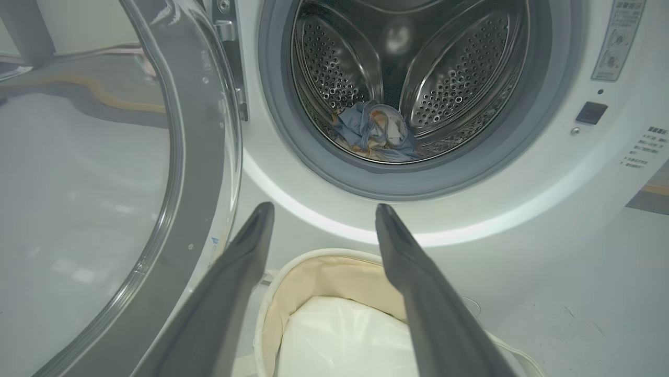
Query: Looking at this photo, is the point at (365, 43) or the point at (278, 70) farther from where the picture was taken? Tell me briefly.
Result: The point at (365, 43) sits farther back.
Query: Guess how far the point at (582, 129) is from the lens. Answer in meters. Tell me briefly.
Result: Estimated at 0.262 metres.
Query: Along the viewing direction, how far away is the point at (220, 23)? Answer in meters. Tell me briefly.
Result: Maybe 0.259 metres.
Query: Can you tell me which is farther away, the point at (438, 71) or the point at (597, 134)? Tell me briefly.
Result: The point at (438, 71), by depth.
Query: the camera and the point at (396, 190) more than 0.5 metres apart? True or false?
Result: false
